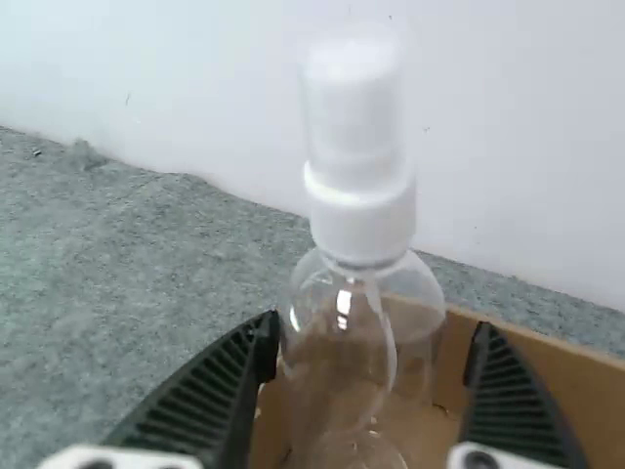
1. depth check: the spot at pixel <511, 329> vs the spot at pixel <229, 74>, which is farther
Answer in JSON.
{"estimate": "spot at pixel <229, 74>"}
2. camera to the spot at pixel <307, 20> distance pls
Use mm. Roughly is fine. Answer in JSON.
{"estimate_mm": 253}
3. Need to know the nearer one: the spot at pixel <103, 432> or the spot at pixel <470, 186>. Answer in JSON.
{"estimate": "spot at pixel <103, 432>"}
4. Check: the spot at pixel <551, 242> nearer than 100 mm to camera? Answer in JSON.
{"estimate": false}
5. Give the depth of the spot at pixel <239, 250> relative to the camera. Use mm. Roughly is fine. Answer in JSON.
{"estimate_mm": 282}
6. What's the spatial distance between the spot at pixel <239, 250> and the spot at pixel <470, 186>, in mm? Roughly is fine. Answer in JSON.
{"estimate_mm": 147}
